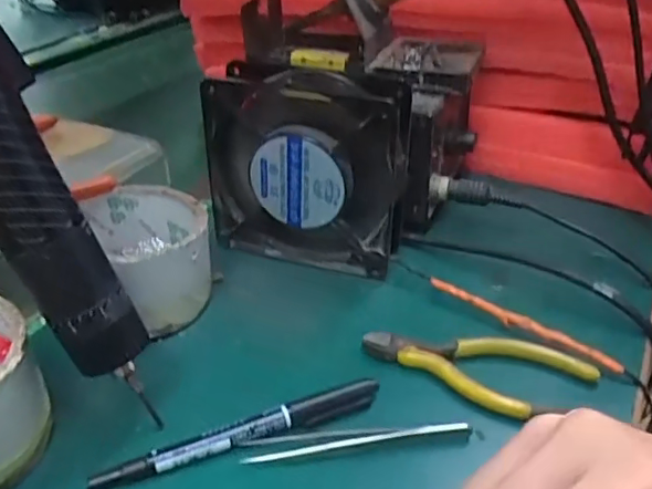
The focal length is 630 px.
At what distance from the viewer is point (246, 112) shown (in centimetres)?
36.9

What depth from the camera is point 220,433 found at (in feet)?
0.951

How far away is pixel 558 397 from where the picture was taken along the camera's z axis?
330 millimetres

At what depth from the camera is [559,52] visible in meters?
0.452

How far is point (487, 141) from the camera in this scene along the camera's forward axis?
0.512 meters

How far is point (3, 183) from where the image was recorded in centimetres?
24.0

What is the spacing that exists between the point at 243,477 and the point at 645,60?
38.0cm

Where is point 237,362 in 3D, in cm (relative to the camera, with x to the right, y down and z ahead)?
(-4.8, 6.4, 34.2)

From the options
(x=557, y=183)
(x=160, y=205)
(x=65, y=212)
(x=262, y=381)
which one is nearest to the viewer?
(x=65, y=212)

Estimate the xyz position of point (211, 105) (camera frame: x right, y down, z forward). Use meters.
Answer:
(-0.068, -0.082, 0.372)

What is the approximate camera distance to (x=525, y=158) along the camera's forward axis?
1.647ft

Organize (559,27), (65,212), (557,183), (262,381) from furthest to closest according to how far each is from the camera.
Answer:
(557,183) → (559,27) → (262,381) → (65,212)

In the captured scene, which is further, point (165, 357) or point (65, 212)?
point (165, 357)

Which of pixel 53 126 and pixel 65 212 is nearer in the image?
pixel 65 212

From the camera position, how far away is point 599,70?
0.441 metres

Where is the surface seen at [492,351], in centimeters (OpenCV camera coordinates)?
(9.0, 5.8, 34.2)

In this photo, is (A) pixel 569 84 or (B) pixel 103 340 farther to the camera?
(A) pixel 569 84

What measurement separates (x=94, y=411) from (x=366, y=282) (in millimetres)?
176

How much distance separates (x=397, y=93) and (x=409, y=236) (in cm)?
10.2

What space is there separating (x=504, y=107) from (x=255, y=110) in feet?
0.749

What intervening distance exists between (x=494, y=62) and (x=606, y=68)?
8.0 cm

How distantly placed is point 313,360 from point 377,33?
0.232m

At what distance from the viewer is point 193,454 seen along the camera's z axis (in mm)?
284
